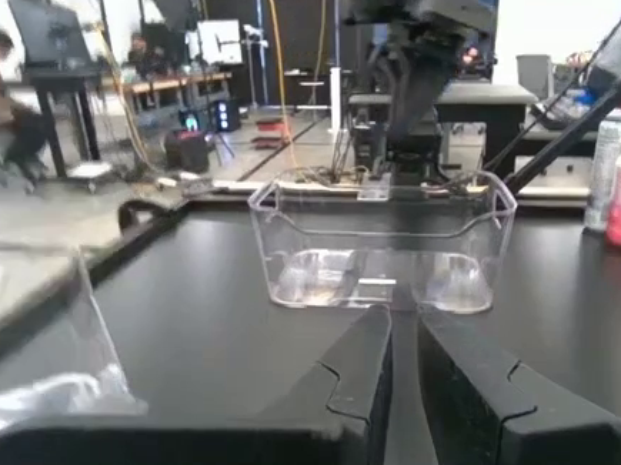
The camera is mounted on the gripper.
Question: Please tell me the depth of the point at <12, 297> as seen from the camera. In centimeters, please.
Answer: 51.3

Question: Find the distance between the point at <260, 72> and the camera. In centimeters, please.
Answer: 418.8

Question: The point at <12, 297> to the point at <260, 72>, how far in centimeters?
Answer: 396.4

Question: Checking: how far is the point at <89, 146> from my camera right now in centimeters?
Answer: 392.2

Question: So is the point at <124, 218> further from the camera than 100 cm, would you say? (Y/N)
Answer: N.

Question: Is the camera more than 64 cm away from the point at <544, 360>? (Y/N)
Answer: N.

